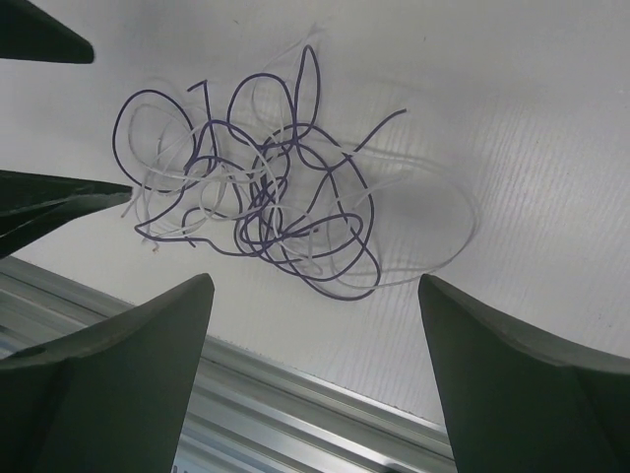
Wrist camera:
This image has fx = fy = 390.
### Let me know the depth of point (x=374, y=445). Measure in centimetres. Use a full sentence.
Looking through the camera, point (x=374, y=445) is about 28.3 cm away.

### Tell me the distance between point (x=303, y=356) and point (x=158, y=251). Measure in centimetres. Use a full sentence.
The Euclidean distance from point (x=303, y=356) to point (x=158, y=251) measures 13.8 cm.

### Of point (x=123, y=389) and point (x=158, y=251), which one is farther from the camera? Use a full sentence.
Comparing how far point (x=158, y=251) and point (x=123, y=389) are from the camera, the farther is point (x=158, y=251).

